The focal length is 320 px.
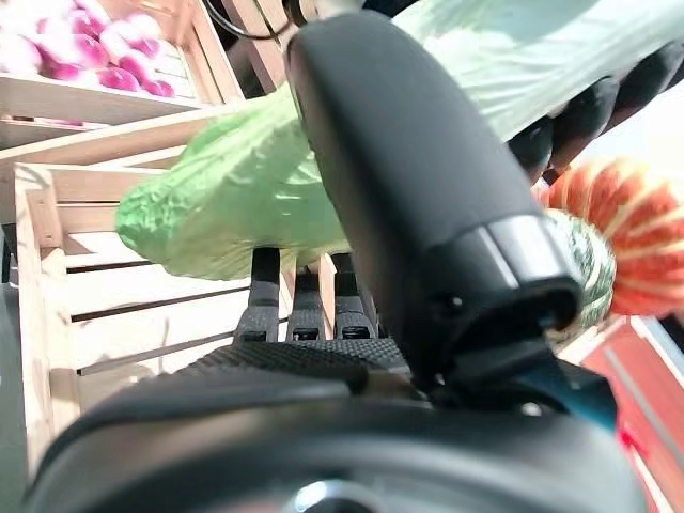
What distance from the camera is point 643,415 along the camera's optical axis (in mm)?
499

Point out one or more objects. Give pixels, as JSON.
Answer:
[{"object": "green leaves", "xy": [234, 203]}]

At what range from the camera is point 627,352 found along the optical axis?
1.701 feet

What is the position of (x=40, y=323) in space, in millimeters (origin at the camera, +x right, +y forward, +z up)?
(-316, 343, -77)

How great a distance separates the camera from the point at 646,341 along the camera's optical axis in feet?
1.67

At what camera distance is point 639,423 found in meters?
0.50

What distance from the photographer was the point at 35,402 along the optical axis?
0.29 m

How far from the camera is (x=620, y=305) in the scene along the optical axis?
1.442 ft

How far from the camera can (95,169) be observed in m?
0.41

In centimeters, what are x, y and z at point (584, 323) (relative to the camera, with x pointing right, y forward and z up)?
(28.6, 38.2, -8.5)

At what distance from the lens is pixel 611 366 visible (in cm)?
53.1
